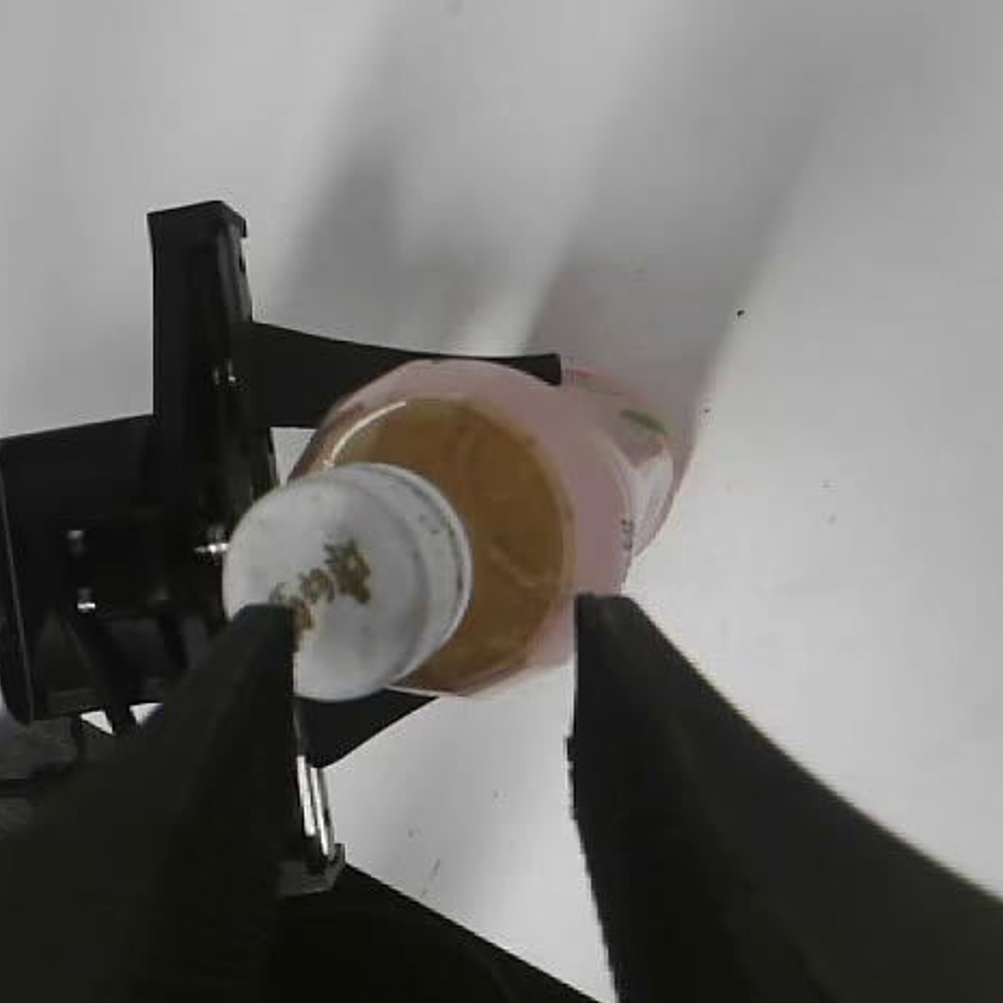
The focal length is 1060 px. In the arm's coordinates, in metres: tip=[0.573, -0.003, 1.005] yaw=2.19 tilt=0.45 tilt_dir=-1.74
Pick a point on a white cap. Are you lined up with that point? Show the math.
White cap: at (361, 544)
Going straight down, the gripper lands at: (528, 582)
Gap right in the image ≈ -0.013 m
Gap up in the image ≈ 0.013 m
Image right, in the arm's axes = (cos(yaw), sin(yaw)) = (cos(2.19), sin(2.19)) = (-0.580, 0.814)
Image up, in the arm's axes = (-sin(yaw), cos(yaw)) = (-0.814, -0.580)
Move = gap right × image right + gap up × image up = -0.013 × (-0.580, 0.814) + 0.013 × (-0.814, -0.580) = (-0.003, -0.018) m
Goal = tip + move = (0.573, -0.003) + (-0.003, -0.018) = (0.570, -0.021) m
Length of the move = √((-0.003)² + (-0.018)²) = 0.018 m
Lined up (within 0.02 m)? 0.018 < 0.02, so yes
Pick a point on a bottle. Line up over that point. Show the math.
Bottle: at (523, 495)
Going straight down, the gripper lands at: (528, 582)
Gap right in the image ≈ -0.002 m
Gap up in the image ≈ 0.013 m
Image right, in the arm's axes = (cos(yaw), sin(yaw)) = (cos(2.19), sin(2.19)) = (-0.580, 0.814)
Image up, in the arm's axes = (-sin(yaw), cos(yaw)) = (-0.814, -0.580)
Move = gap right × image right + gap up × image up = -0.002 × (-0.580, 0.814) + 0.013 × (-0.814, -0.580) = (-0.009, -0.009) m
Goal = tip + move = (0.573, -0.003) + (-0.009, -0.009) = (0.564, -0.012) m
Length of the move = √((-0.009)² + (-0.009)²) = 0.013 m
Lined up before the move (within 0.02 m)? 0.013 < 0.02, so yes
